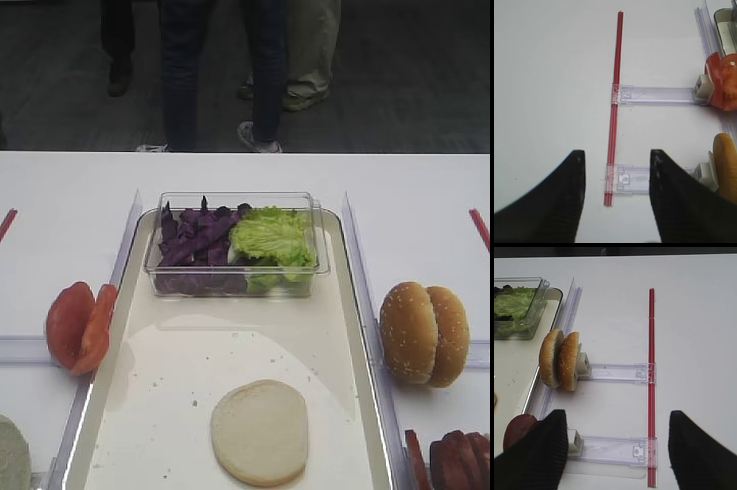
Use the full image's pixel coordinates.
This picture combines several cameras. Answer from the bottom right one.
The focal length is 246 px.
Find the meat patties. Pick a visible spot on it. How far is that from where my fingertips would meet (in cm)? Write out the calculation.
Where the fingertips would meet: at (617, 411), depth: about 12.2 cm
Meat patties: at (518, 431), depth: about 30.4 cm
Ahead = object depth - fingertip depth = 30.4 - 12.2 = 18.2 cm
Right of the fingertips: about -12.2 cm
Down from the fingertips: about 6.1 cm
Distance = sqrt(ahead^2 + right^2 + down^2) = sqrt(18.2^2 + (-12.2)^2 + 6.1^2) = 22.7 cm
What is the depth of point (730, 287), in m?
0.533
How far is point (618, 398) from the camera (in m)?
0.385
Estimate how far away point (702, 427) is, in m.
0.349
